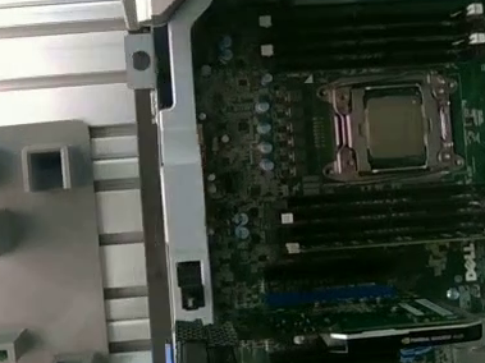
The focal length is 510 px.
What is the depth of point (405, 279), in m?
0.36
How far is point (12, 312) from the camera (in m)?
0.36
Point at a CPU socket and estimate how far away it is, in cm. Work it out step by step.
Position in the image: (393, 119)
Endpoints: (334, 131), (450, 123)
Apparent size = sqrt((450 - 334)**2 + (131 - 123)**2) = 116 px
True size ~ 8.4 cm
Depth = focal length * true size / apparent size = 510 * 8.4 / 116 = 36.9 cm
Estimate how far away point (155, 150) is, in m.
0.35
